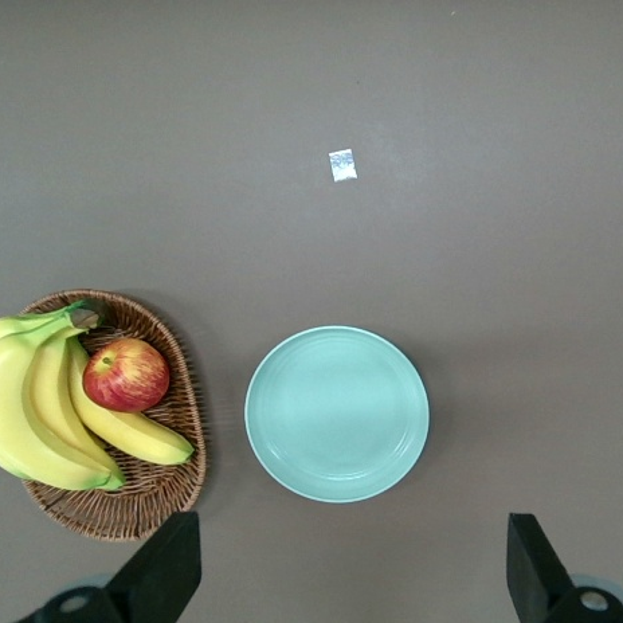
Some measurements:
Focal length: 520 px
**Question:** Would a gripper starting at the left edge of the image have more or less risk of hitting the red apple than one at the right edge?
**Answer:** more

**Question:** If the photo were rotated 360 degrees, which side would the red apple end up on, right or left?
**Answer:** left

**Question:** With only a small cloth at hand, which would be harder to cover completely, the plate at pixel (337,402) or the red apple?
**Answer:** the plate

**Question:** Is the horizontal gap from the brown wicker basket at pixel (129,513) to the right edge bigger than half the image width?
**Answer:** yes

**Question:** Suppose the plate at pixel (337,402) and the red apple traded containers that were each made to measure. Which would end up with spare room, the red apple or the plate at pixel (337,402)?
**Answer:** the red apple

